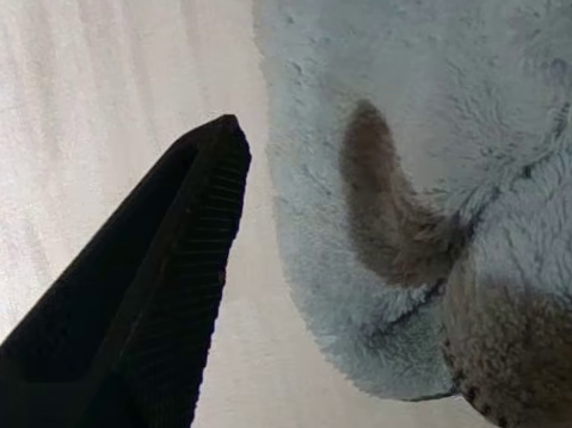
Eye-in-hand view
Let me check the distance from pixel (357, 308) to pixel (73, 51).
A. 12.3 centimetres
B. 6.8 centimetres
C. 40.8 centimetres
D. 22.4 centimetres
A
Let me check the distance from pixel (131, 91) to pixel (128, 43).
1.3 centimetres
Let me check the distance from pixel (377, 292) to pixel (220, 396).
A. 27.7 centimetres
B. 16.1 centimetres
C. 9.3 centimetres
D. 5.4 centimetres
C
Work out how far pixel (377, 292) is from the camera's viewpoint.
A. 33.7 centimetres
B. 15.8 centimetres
B
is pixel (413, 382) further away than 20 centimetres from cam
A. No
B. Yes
A
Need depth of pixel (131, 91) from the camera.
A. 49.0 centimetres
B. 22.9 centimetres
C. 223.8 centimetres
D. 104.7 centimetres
B
